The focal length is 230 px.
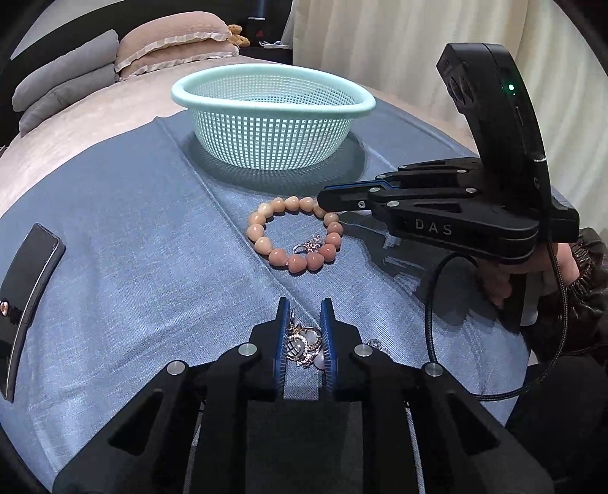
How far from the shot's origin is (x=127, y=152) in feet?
0.649

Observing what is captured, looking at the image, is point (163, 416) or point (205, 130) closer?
point (163, 416)

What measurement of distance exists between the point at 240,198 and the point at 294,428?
16.3 cm

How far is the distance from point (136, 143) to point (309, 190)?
0.223 metres

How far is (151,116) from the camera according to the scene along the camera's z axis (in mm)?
277

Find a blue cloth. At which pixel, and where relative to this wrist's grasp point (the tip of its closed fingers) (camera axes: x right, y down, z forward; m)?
(114, 289), offset (-0.120, -0.008, -0.019)

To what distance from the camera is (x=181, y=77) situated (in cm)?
50.8

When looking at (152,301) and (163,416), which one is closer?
(163,416)

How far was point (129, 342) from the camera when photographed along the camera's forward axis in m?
0.095

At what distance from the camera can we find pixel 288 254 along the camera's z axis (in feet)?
0.508

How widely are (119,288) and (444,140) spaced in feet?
1.672

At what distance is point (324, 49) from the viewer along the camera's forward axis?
1102mm

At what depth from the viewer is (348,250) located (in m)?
0.164

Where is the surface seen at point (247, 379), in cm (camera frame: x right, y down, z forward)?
(-1.8, 4.3, 6.5)

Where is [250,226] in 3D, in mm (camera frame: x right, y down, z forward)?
(-35, -14, 156)

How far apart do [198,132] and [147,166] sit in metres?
0.064

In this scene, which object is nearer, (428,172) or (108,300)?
(108,300)

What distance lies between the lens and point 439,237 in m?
0.097
